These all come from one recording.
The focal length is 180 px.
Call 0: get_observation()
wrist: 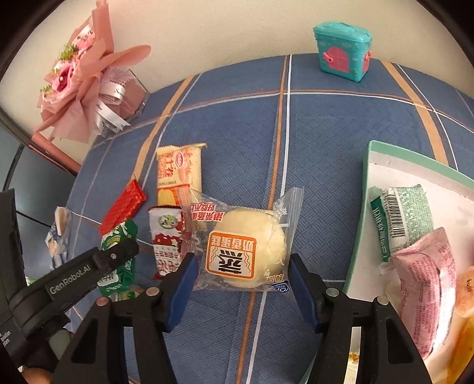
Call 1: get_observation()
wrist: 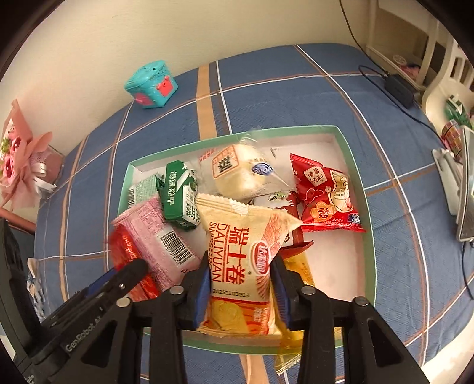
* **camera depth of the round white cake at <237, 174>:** 16 cm
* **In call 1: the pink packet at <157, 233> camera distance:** 16 cm
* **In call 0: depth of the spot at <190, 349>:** 14 cm
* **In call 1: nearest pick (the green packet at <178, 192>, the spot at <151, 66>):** The green packet at <178, 192>
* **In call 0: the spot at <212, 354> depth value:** 13 cm
